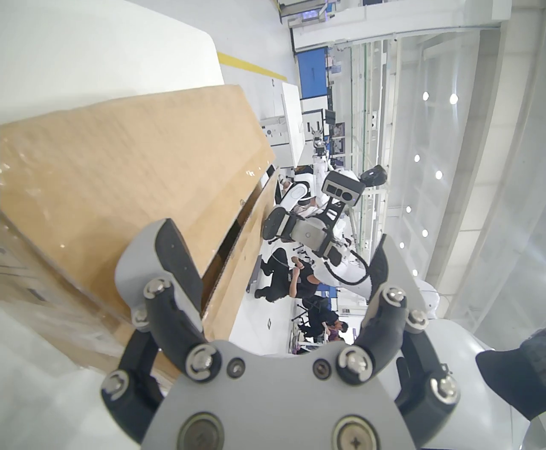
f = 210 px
Which is nearer to the camera, would you say: the surface at (383, 341) or the surface at (398, 73)?
[1] the surface at (398, 73)
[2] the surface at (383, 341)
[2] the surface at (383, 341)
How much further from the camera does the surface at (309, 179) appear to be than the surface at (432, 320)?
[1] 1.6 m
[2] 2.3 m
[3] 4.7 m
[4] 3.3 m
[1] 1.6 m
Let me check the distance from the surface at (314, 2) to the surface at (442, 98).
[1] 3.6 m
[2] 1.6 m
[1] 3.6 m
